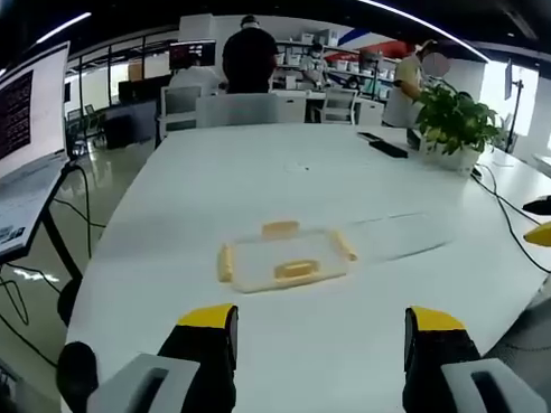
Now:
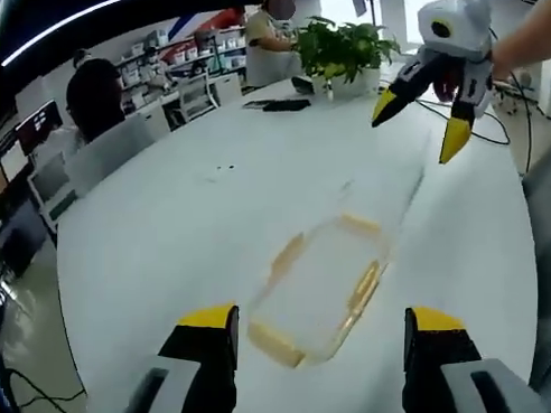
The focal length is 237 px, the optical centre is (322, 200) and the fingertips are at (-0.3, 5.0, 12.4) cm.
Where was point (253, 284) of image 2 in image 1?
[247, 234]
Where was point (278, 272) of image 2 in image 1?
[266, 235]
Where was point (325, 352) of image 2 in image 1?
[244, 288]
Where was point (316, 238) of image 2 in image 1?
[306, 236]
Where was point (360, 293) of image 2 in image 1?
[287, 271]
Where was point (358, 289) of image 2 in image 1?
[288, 267]
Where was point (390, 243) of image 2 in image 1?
[351, 268]
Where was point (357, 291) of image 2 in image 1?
[286, 267]
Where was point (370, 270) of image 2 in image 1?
[306, 263]
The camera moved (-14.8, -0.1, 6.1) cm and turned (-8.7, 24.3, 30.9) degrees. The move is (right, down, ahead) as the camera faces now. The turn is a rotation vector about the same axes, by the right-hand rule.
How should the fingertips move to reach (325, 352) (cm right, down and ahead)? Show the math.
In image 1: (244, 288)
Lens distortion: noticeable, but triangulation still works here
Without the rotation = (244, 288) rotated by (8.7, -24.3, -30.9) degrees = (184, 324)
Parallax in x = 184 - 325 = -141 px
Pixels from centre = 184 - 322 = -138 px
Depth = (focal length * move right - pixels from centre * move ahead) / parallax = (237 * (-14.8) - (-138) * 6.1) / (-141) = (-3507.6 - (-841.8)) / (-141) = -2665.8 / (-141) = 18.9 cm
Right of the camera ~ 0.3 cm
Down from the camera ~ 14.2 cm
From the fingertips = (right, down, depth) - fingertips = (0.3, 14.2, 18.9) - (-0.3, 5.0, 12.4) = (0.6, 9.2, 6.5) cm
Between the fingers? no
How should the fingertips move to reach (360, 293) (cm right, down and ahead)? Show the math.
In image 1: (287, 271)
Lens distortion: small
Without the rotation = (287, 271) rotated by (8.7, -24.3, -30.9) degrees = (218, 277)
Parallax in x = 218 - 360 = -142 px
Pixels from centre = 218 - 322 = -104 px
Depth = (focal length * move right - pixels from centre * move ahead) / parallax = (237 * (-14.8) - (-104) * 6.1) / (-142) = (-3507.6 - (-634.4)) / (-142) = -2873.2 / (-142) = 20.2 cm
Right of the camera ~ 3.5 cm
Down from the camera ~ 8.5 cm
From the fingertips = (right, down, depth) - fingertips = (3.5, 8.5, 20.2) - (-0.3, 5.0, 12.4) = (3.8, 3.5, 7.8) cm
Between the fingers? no
